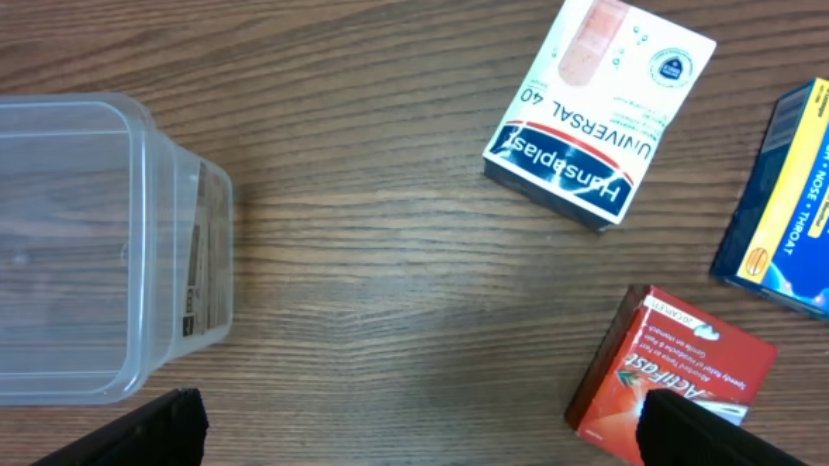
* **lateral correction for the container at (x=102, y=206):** left
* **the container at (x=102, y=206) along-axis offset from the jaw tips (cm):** 21
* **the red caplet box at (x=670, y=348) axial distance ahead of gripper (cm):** 12
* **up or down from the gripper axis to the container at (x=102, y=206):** down
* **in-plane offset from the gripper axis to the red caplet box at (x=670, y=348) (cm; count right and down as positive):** 13, 7
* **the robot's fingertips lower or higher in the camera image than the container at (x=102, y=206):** lower
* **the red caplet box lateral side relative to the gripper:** right
